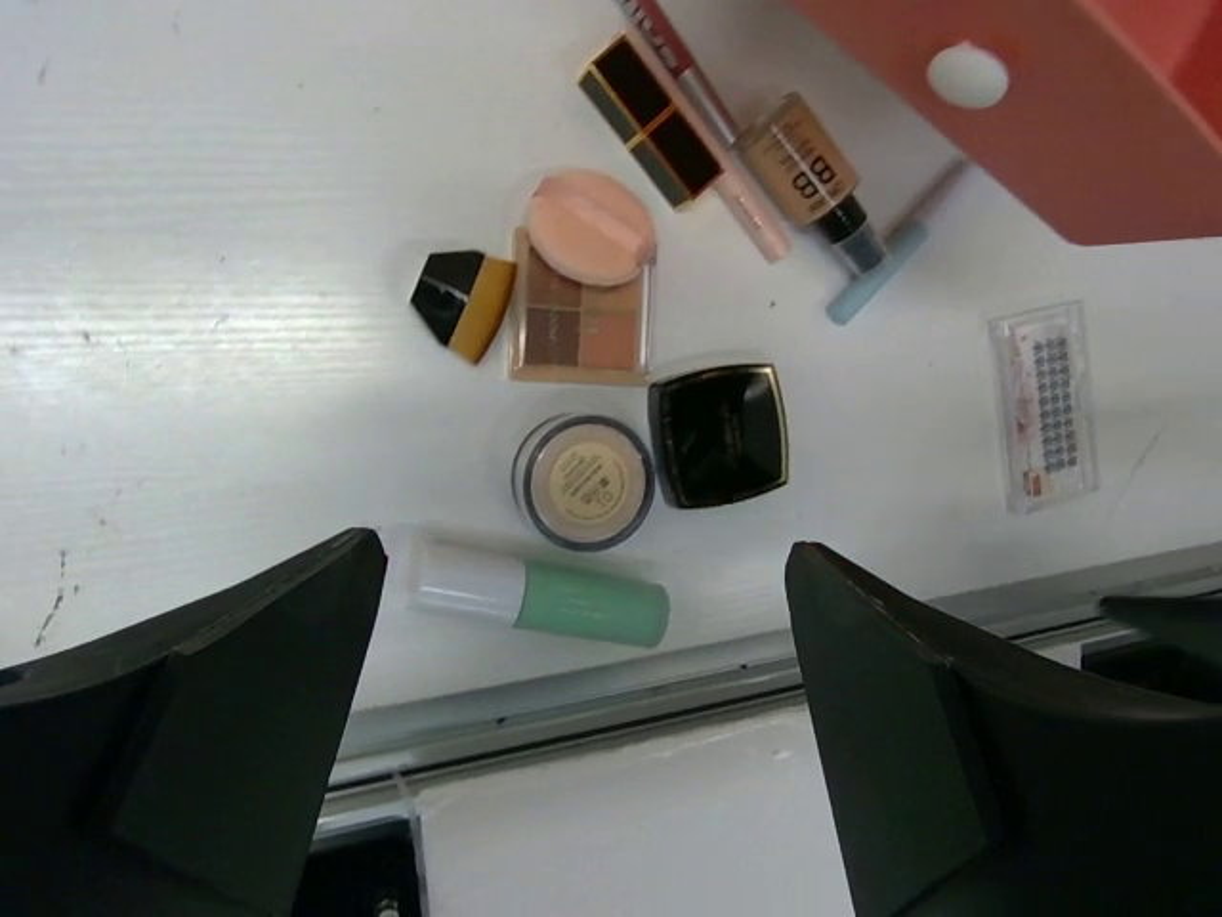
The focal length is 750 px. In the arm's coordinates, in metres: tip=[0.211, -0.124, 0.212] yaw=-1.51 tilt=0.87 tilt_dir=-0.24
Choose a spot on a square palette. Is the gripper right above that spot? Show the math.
Square palette: pixel (579, 333)
Spot straight below the gripper: (449, 475)
Offset right in the image ≈ 0.058 m
Offset up in the image ≈ 0.065 m
Image right, in the arm's axes = (cos(yaw), sin(yaw)) = (cos(-1.51), sin(-1.51)) = (0.061, -0.998)
Image up, in the arm's axes = (-sin(yaw), cos(yaw)) = (0.998, 0.061)
Move = offset right * image right + offset up * image up = 0.058 * (0.061, -0.998) + 0.065 * (0.998, 0.061) = (0.068, -0.054) m
Goal = tip + move = (0.211, -0.124) + (0.068, -0.054) = (0.279, -0.178) m
Length of the move = sqrt(0.068^2 + (-0.054)^2) = 0.087 m
Lined up (within 0.02 m)? 0.087 >= 0.02, so no
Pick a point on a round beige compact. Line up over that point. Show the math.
Round beige compact: pixel (583, 472)
Spot straight below the gripper: (449, 475)
Offset right in the image ≈ 0.055 m
Offset up in the image ≈ 0.002 m
Image right, in the arm's axes = (cos(yaw), sin(yaw)) = (cos(-1.51), sin(-1.51)) = (0.061, -0.998)
Image up, in the arm's axes = (-sin(yaw), cos(yaw)) = (0.998, 0.061)
Move = offset right * image right + offset up * image up = 0.055 * (0.061, -0.998) + 0.002 * (0.998, 0.061) = (0.005, -0.055) m
Goal = tip + move = (0.211, -0.124) + (0.005, -0.055) = (0.216, -0.179) m
Length of the move = sqrt(0.005^2 + (-0.055)^2) = 0.055 m
Lined up already (within 0.02 m)? 0.055 >= 0.02, so no
